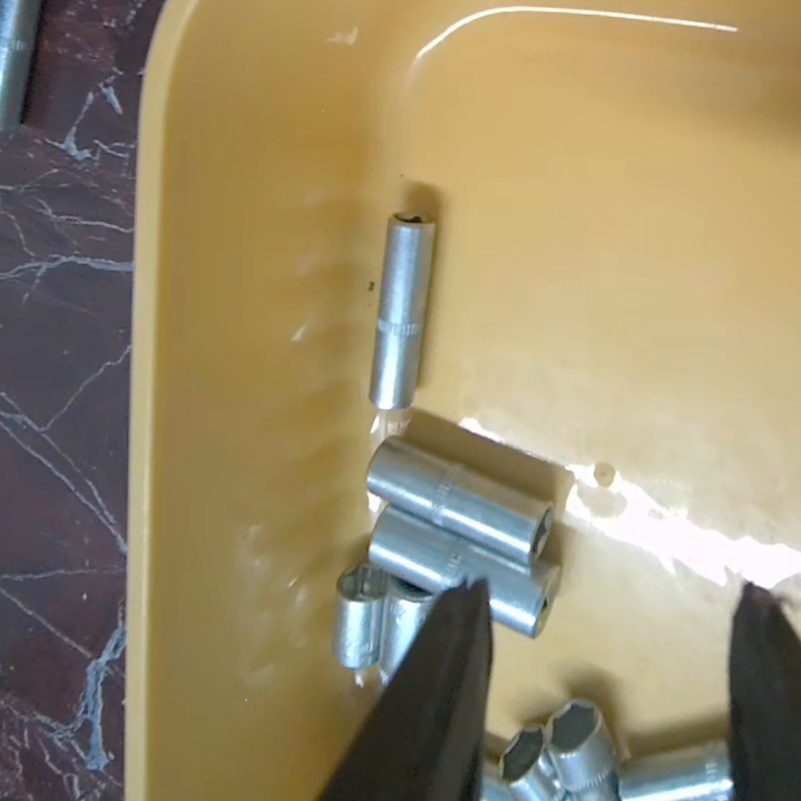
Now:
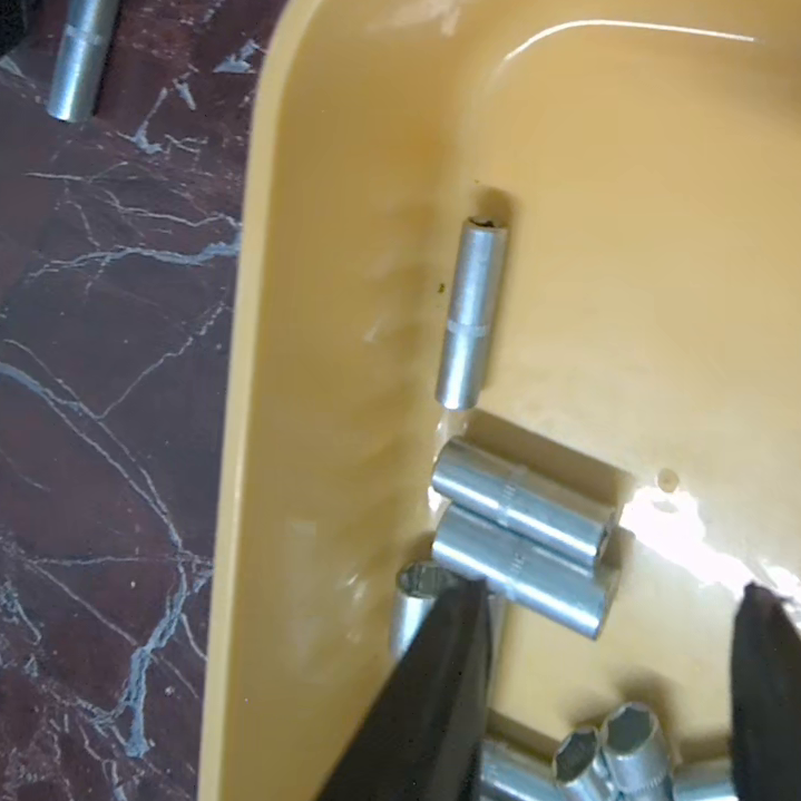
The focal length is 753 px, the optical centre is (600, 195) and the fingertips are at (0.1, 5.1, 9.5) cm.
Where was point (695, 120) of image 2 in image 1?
[620, 107]
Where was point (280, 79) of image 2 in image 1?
[165, 73]
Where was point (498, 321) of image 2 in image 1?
[430, 318]
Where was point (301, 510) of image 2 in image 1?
[234, 517]
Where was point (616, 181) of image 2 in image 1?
[542, 171]
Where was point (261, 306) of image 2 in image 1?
[158, 311]
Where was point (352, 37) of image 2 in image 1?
[245, 27]
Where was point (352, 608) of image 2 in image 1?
[294, 613]
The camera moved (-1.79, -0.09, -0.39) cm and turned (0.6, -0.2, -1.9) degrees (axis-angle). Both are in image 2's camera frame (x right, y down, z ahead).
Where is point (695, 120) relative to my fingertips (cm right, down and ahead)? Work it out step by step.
Same point in image 1: (620, 107)
Lens distortion: small
Corrected for the turn = (620, 107) rotated by (-0.6, 0.2, 1.9) degrees = (625, 116)
Parallax in x = 625 − 695 = -70 px
Pixels from centre = 625 − 600 = 25 px
Depth = (focal length × move right − pixels from centre × move ahead) / parallax = (753 × (-1.79) − 25 × (-0.39)) / (-70) = (-1347.87 − (-9.75)) / (-70) = -1338.12 / (-70) = 19.1 cm
Right of the camera = (x − centre x) × depth / focal length = (695 − 600) × 19.1 / 753 = 2.4 cm
Down from the camera = (y − centre y) × depth / focal length = (120 − 195) × 19.1 / 753 = -1.9 cm
From the fingertips = (right, down, depth) − fingertips = (2.4, -1.9, 19.1) − (0.1, 5.1, 9.5) = (2.3, -7.0, 9.6) cm
Between the fingers? no
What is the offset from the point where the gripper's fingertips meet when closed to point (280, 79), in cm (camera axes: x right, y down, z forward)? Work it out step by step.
Same point in image 1: (165, 73)
Lens distortion: small
Corrected for the turn = (165, 73) rotated by (-0.6, 0.2, 1.9) degrees = (173, 67)
Parallax in x = 173 − 280 = -107 px
Pixels from centre = 173 − 600 = -427 px
Depth = (focal length × move right − pixels from centre × move ahead) / parallax = (753 × (-1.79) − (-427) × (-0.39)) / (-107) = (-1347.87 − 166.53) / (-107) = -1514.4 / (-107) = 14.2 cm
Right of the camera ≈ -6.0 cm
Down from the camera ≈ -2.0 cm
From the fingertips = (right, down, depth) − fingertips = (-6.0, -2.0, 14.2) − (0.1, 5.1, 9.5) = (-6.1, -7.1, 4.7) cm
Between the fingers? no
